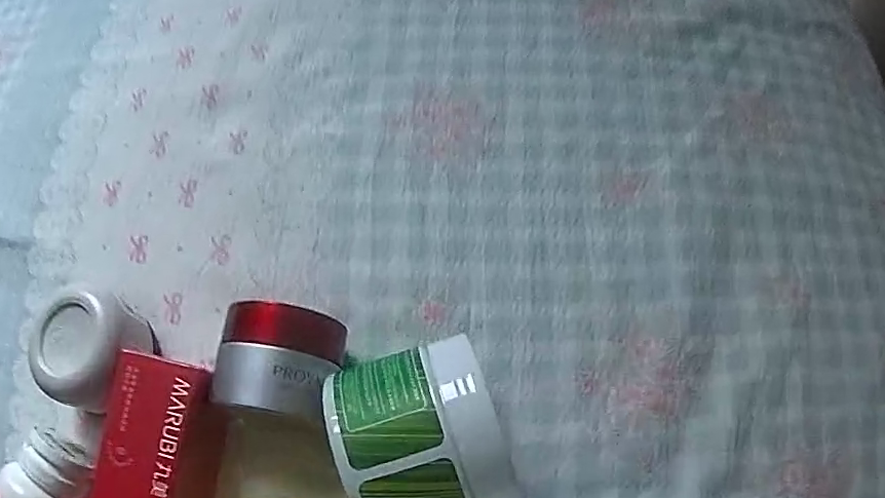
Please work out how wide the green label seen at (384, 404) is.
Just about 3.2 cm.
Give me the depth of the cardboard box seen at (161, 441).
Somewhere near 22.7 cm.
